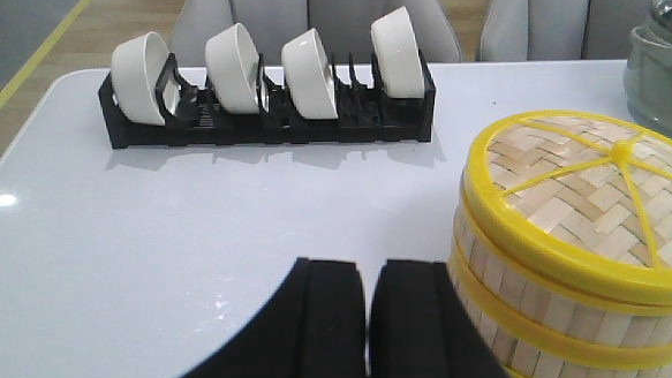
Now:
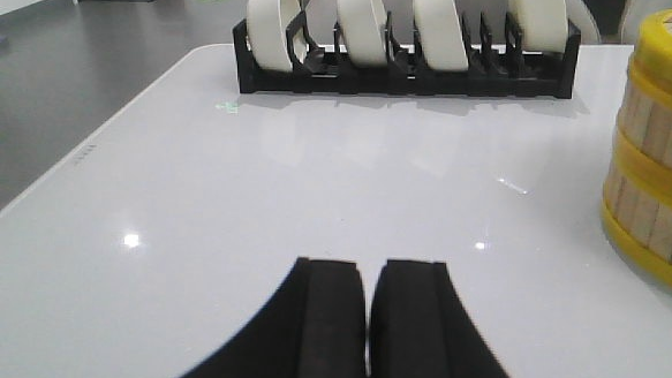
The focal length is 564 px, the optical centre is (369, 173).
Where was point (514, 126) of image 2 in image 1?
[380, 180]
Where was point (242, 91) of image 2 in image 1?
[114, 146]
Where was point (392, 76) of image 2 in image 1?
[266, 128]
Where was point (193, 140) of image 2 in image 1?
[67, 222]
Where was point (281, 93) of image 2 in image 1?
[156, 148]
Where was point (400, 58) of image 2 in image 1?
[274, 98]
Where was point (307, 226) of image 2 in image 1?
[190, 332]
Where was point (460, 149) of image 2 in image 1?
[331, 215]
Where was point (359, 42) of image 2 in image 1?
[230, 97]
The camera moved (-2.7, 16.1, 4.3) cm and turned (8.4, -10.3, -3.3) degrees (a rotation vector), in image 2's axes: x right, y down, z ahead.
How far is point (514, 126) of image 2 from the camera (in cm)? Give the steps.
In image 1: (380, 180)
Lens distortion: small
Corrected for the turn = (380, 180) rotated by (-8.4, 10.3, 3.3) degrees = (481, 268)
Shift in y = 268 − 126 = 142 px
Pixels from centre = 268 − 173 = 95 px
Depth = (focal length × move down − pixels from centre × move ahead) / shift = (564 × 16.1 − 95 × 4.3) / 142 = (9080.4 − 408.5) / 142 = 8671.9 / 142 = 61.1 cm
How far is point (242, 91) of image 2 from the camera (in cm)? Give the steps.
In image 1: (114, 146)
Lens distortion: small
Corrected for the turn = (114, 146) rotated by (-8.4, 10.3, 3.3) degrees = (227, 217)
Shift in y = 217 − 91 = 126 px
Pixels from centre = 217 − 173 = 44 px
Depth = (focal length × move down − pixels from centre × move ahead) / shift = (564 × 16.1 − 44 × 4.3) / 126 = (9080.4 − 189.2) / 126 = 8891.2 / 126 = 70.6 cm
